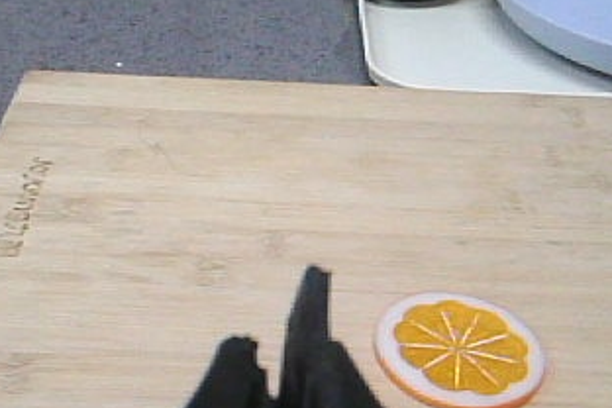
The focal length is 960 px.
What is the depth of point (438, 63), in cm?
55.4
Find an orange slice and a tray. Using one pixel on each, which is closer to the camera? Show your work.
Orange slice: pixel (458, 352), depth ≈ 33.1 cm
Tray: pixel (458, 42), depth ≈ 58.1 cm
Compare the depths: 33.1 < 58.1
Closer to the camera: orange slice
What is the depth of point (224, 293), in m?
0.356
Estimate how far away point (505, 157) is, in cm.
44.5
